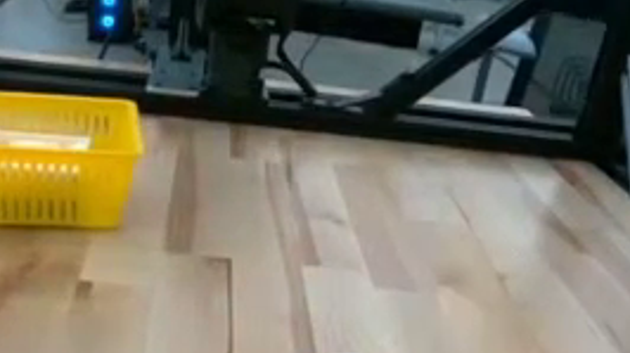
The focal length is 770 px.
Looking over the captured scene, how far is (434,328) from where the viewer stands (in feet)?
1.427

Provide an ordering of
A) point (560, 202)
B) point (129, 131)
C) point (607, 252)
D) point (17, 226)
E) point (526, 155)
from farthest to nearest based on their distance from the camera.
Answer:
point (526, 155) > point (560, 202) > point (607, 252) > point (129, 131) > point (17, 226)

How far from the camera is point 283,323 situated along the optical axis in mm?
414

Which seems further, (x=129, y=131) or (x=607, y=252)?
(x=607, y=252)

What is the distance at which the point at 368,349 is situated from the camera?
1.328ft

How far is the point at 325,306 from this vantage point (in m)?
0.438

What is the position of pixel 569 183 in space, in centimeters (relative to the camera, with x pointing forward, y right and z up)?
(71.7, 22.8, -0.8)

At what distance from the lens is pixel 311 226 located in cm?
53.9

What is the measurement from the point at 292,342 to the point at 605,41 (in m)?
0.515

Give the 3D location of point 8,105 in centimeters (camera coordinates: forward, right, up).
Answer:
(53.3, -21.7, 5.0)

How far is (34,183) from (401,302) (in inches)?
9.17

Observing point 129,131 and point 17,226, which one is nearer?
point 17,226

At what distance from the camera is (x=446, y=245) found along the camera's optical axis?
0.549 m

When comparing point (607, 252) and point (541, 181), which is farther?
point (541, 181)

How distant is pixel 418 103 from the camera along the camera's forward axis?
819mm

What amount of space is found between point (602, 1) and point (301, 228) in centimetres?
40.3

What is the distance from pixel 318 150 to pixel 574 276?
258 millimetres

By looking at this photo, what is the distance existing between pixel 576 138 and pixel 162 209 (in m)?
0.456

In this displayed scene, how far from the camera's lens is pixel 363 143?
0.742 meters

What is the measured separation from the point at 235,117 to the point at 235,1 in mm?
110

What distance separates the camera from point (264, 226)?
0.527 metres

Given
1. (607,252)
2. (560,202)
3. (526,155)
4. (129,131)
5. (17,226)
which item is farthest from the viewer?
(526,155)

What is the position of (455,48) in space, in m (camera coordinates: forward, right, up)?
(0.745, 0.129, 0.117)
